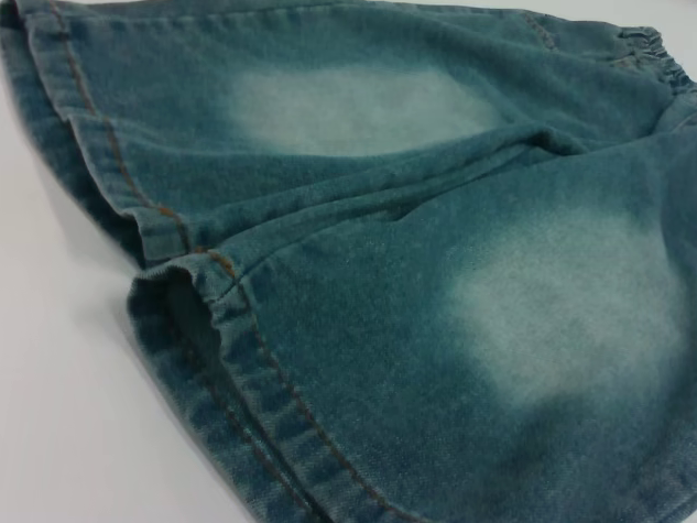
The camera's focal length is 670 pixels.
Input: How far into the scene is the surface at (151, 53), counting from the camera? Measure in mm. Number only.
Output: 343
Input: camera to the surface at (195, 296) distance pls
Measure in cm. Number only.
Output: 22.6
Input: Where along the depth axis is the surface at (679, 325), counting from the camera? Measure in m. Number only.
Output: 0.329
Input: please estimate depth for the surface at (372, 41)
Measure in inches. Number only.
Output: 17.1
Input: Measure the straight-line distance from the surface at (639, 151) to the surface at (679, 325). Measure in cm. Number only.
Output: 11.4
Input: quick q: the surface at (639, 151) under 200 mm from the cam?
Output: No.
